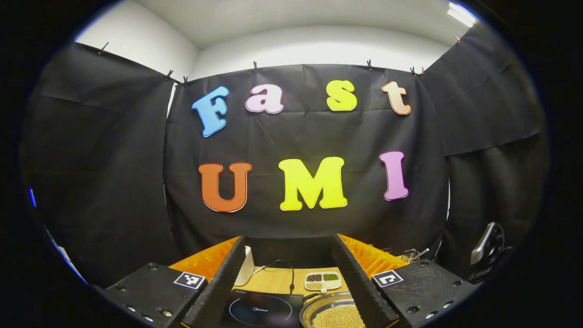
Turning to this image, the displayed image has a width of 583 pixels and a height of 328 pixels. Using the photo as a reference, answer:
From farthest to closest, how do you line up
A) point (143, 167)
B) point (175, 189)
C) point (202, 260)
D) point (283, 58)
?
point (283, 58) → point (175, 189) → point (143, 167) → point (202, 260)

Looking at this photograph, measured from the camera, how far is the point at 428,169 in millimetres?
791

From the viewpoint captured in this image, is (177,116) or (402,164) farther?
(177,116)

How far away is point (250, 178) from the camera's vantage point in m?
0.892

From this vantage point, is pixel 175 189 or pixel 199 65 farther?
pixel 199 65

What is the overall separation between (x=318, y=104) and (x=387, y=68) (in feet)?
2.006

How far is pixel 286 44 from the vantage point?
1128mm

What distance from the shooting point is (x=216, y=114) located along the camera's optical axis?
3.147 feet

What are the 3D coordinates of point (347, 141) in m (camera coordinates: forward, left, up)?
(0.866, -0.290, 0.135)

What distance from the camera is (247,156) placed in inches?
35.86

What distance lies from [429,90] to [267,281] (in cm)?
159.5

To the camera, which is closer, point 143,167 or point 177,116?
point 143,167

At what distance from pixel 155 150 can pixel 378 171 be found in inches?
51.29

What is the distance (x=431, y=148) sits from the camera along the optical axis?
31.36 inches

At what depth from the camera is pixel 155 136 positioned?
828 millimetres

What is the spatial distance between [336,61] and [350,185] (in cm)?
94.6

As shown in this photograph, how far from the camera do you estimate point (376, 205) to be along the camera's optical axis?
32.05 inches

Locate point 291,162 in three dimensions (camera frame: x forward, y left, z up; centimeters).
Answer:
(88.9, 0.1, 0.6)

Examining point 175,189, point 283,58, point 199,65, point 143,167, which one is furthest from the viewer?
point 199,65

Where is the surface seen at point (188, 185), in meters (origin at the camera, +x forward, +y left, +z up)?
(0.880, 0.603, -0.145)

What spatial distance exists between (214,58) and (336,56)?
1.124 m

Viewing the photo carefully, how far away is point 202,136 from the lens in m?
0.946

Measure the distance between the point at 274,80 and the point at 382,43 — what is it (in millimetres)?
1002
